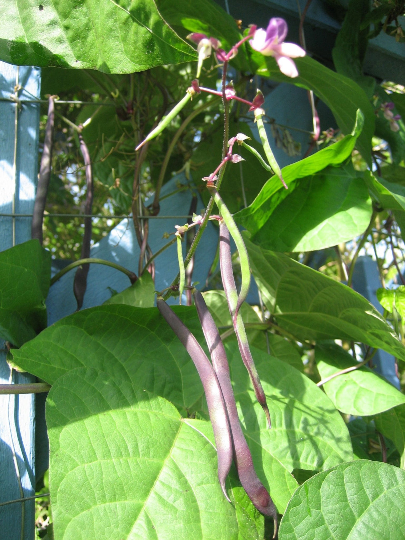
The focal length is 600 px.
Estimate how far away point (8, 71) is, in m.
0.417
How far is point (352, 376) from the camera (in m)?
0.412
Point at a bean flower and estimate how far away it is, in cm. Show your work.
Pixel: (277, 46)
Edge pixels: (262, 28), (297, 75)
Span in the image = √((297 - 262)² + (75 - 28)²) = 59 px
Physical span ≈ 2.4 cm
Distance = focal length · physical span / span in the image = 600 · 2.4 / 59 = 24.4 cm
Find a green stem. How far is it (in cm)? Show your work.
Pixel: (218, 186)
Edge pixels: (166, 298), (226, 61)
Span in the image = √((226 - 166)² + (298 - 61)²) = 244 px
Physical span ≈ 12.1 cm
Distance = focal length · physical span / span in the image = 600 · 12.1 / 244 = 29.8 cm
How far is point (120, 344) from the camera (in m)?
0.351
